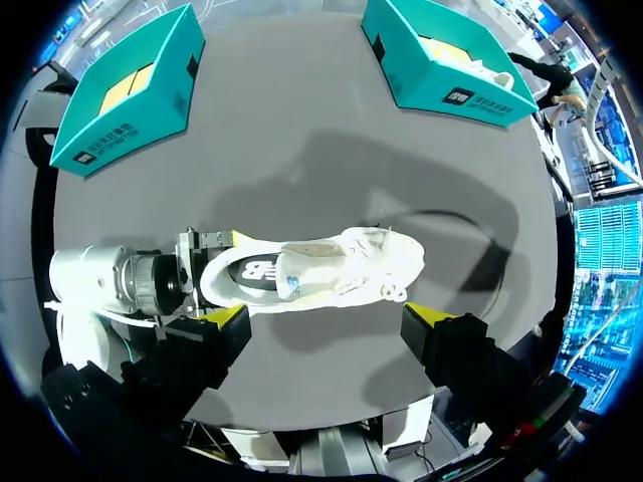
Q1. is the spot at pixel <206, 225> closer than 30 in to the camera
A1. Yes.

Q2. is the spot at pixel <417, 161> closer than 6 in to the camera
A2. No.

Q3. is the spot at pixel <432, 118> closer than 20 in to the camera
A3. Yes.

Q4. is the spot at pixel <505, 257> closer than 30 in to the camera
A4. Yes.

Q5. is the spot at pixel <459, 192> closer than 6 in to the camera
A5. No.

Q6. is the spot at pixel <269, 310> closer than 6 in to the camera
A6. No.

